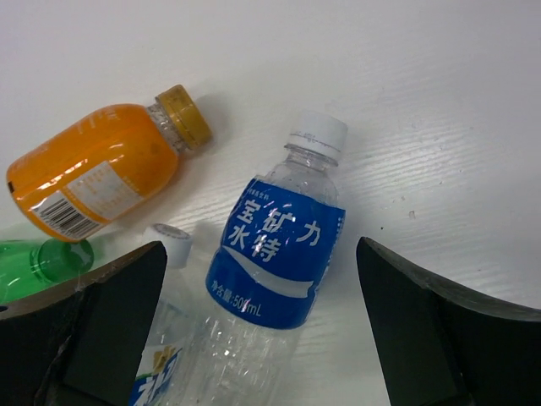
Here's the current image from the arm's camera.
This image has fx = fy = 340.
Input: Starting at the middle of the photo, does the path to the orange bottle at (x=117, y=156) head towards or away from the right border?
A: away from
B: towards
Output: A
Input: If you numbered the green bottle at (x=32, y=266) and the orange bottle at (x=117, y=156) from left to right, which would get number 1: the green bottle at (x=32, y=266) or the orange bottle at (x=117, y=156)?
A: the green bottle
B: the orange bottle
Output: A
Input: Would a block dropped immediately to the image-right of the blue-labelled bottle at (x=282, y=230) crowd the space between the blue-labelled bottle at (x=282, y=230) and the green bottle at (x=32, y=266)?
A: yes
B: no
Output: B
